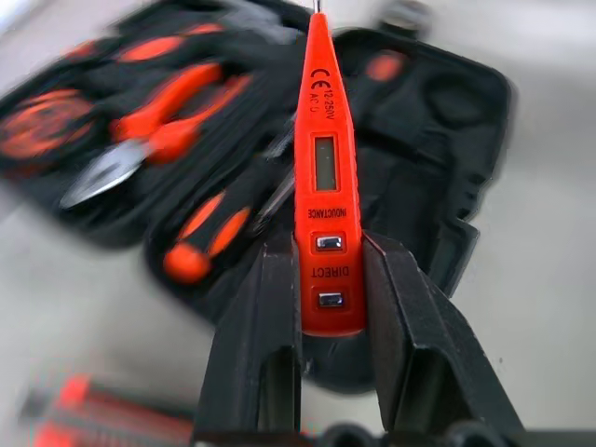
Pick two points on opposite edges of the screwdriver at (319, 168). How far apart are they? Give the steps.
Real span ≈ 1.7 cm
Edges: (294, 170), (356, 167)
Span in pixels = √((356 - 294)² + (170 - 167)²) = 62 px
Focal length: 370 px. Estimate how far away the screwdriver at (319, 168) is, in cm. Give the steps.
Distance from the camera = focal length · real span / span in pixels = 370 · 1.7 / 62 = 10.1 cm
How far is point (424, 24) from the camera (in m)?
0.293
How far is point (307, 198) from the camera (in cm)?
9.6
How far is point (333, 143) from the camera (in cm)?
10.1
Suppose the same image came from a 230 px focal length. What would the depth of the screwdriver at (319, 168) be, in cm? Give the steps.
Distance from the camera = focal length · real span / span in pixels = 230 · 1.7 / 62 = 6.3 cm
